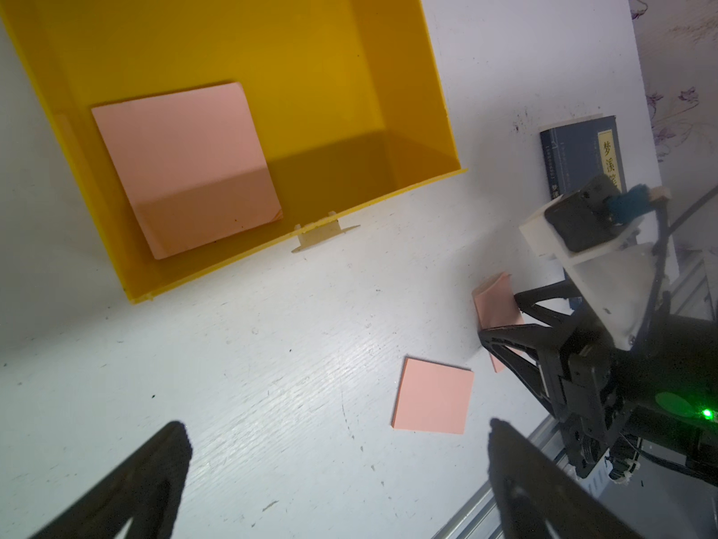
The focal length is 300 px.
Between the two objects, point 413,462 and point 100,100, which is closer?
point 100,100

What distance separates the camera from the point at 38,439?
0.14 m

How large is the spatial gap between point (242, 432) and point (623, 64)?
581 mm

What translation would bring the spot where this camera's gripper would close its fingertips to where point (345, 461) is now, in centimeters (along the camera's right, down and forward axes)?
(-0.6, 8.3, 12.7)

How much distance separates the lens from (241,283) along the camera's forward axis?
0.617ft

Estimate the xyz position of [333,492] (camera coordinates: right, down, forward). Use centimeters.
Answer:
(-1.9, 15.0, 21.9)

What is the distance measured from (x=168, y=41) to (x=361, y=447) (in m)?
0.28

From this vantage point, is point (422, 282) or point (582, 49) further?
point (582, 49)

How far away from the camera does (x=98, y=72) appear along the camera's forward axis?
0.15 meters

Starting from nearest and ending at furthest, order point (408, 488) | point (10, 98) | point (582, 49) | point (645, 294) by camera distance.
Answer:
point (10, 98)
point (645, 294)
point (408, 488)
point (582, 49)

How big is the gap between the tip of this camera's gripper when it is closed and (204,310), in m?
0.12

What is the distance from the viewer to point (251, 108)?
0.617 ft

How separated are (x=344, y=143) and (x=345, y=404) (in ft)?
0.59

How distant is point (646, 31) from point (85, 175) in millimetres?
715

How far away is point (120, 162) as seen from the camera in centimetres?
15.2

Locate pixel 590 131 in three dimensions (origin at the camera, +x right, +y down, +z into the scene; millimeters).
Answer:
(260, -146, 350)

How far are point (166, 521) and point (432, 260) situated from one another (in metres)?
0.22

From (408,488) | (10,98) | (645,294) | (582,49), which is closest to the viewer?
(10,98)

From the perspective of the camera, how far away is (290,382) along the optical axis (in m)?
0.20

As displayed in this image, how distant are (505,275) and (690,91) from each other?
1.498 ft

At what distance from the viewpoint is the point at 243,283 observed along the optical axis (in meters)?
0.19

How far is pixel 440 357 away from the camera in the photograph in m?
0.27

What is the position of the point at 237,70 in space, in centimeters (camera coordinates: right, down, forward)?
(-7.6, -11.6, 18.3)

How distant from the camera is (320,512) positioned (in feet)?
0.70

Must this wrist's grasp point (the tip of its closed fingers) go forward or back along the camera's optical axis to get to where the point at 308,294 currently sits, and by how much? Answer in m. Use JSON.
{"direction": "forward", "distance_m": 0.113}

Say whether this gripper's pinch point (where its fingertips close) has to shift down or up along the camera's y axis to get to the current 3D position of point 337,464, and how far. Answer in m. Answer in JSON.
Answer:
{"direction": "down", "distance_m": 0.083}

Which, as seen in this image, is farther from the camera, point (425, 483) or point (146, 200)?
point (425, 483)
